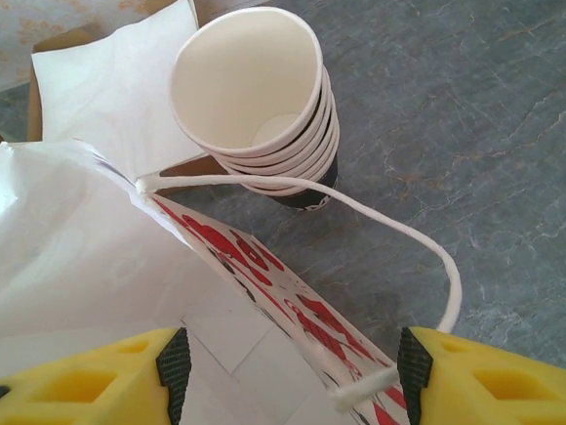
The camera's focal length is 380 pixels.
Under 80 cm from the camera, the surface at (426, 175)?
yes
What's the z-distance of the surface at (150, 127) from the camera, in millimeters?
394 mm
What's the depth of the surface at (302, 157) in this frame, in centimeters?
22.7 cm
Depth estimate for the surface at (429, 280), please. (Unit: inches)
13.2 in
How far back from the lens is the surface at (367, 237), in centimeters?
35.7 cm
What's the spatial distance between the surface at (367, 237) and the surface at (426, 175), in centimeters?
8.2 cm
